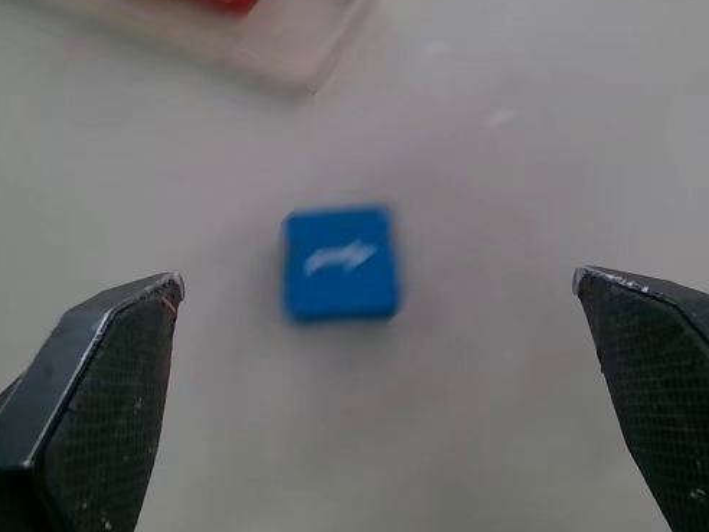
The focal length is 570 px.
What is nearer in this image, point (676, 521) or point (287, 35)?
point (676, 521)

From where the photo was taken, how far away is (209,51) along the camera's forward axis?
20.3cm

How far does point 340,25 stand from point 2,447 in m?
0.183

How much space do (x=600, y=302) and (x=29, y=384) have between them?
85 mm

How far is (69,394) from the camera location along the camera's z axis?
61 millimetres

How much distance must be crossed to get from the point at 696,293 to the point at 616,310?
1.4 centimetres

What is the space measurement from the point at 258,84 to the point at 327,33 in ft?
0.105

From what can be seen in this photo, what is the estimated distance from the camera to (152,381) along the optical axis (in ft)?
0.269

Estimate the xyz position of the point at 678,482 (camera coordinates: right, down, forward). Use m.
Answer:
(0.042, 0.028, 0.075)

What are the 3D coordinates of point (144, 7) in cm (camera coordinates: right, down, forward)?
(-8.0, -9.9, 21.1)

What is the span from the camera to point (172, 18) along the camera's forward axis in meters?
0.209

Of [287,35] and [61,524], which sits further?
[287,35]

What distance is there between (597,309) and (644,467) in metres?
0.026

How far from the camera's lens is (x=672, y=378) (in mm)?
76

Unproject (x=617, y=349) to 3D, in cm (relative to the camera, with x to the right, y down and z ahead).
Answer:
(4.2, 1.3, 9.1)

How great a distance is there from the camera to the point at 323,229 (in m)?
0.153

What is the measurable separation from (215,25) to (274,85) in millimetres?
40

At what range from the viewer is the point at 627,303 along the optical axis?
87 millimetres

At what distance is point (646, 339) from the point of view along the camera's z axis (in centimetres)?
8.2

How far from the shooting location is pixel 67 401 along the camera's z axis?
0.060 metres
